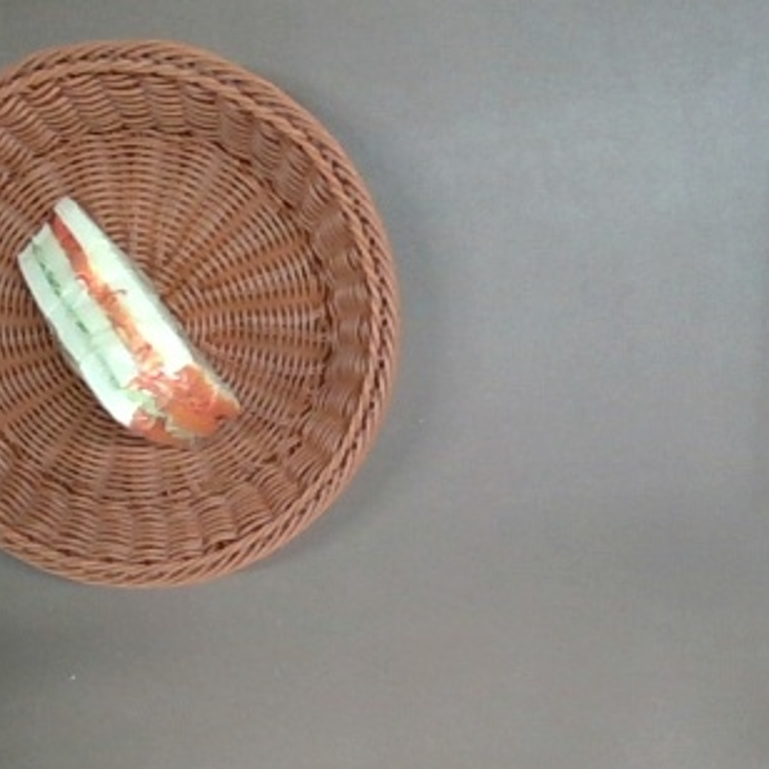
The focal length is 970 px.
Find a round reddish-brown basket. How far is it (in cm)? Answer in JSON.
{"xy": [273, 420], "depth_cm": 58.1}
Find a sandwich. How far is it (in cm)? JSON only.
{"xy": [126, 323], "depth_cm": 49.1}
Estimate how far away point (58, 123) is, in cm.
52.8
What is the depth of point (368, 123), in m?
0.555
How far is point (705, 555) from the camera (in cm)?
61.4
